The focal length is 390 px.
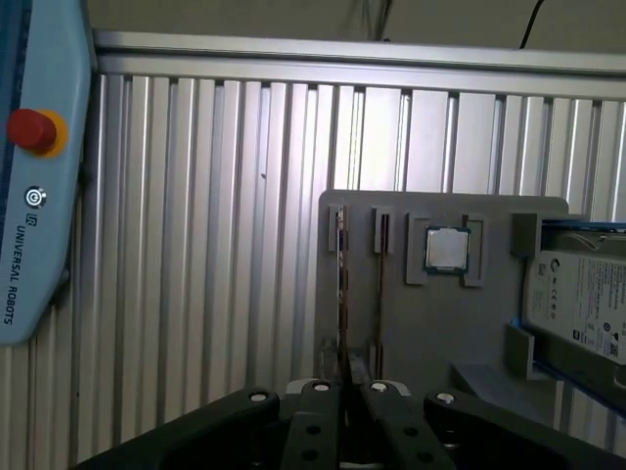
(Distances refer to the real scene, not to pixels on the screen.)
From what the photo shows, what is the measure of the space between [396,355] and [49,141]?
12.59 inches

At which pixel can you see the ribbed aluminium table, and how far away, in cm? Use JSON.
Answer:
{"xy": [196, 245], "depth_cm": 33.3}

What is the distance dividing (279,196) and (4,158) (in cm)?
21.8

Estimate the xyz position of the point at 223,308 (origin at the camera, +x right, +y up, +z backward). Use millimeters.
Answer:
(-78, -61, -335)

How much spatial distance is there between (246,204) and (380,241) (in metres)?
0.117

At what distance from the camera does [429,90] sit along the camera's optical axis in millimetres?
321

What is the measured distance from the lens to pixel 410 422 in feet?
0.297

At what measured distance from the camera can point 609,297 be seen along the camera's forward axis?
223 mm

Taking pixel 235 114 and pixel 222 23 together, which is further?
pixel 222 23

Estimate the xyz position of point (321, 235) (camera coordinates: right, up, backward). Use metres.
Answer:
(0.006, 0.003, -0.325)

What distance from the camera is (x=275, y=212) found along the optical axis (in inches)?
12.96

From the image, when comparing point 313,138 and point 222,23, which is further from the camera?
point 222,23

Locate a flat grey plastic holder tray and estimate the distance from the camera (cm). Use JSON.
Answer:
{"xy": [430, 332], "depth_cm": 32.5}

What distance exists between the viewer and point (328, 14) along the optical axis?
0.344m

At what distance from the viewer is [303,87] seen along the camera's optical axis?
0.325 metres

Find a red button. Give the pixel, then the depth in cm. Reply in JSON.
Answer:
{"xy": [31, 129], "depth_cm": 27.4}

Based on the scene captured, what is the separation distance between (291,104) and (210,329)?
0.206 metres

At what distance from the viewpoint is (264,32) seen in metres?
0.338

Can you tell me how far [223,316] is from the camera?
335mm
